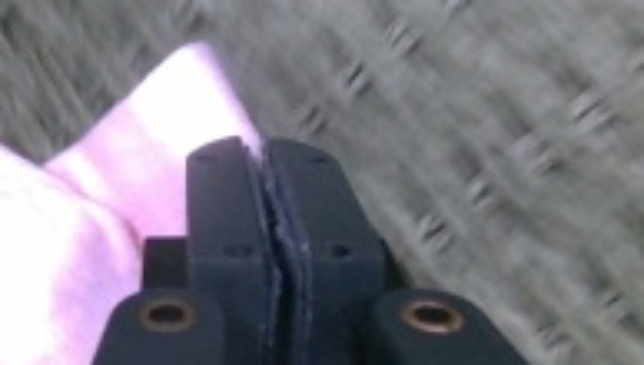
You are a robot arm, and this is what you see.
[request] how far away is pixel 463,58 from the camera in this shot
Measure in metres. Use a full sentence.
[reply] Pixel 463,58 appears at a camera distance of 0.12 metres.
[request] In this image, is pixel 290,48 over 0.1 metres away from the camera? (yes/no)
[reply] Yes.
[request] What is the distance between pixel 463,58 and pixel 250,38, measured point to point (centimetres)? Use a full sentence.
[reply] The direct distance between pixel 463,58 and pixel 250,38 works out to 4 centimetres.
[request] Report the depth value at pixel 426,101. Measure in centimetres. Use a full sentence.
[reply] Along the camera's viewing axis, pixel 426,101 is 12 centimetres out.
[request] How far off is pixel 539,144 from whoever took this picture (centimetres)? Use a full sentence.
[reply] The estimated depth of pixel 539,144 from the camera is 12 centimetres.
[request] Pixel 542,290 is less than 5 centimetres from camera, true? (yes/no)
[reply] No.
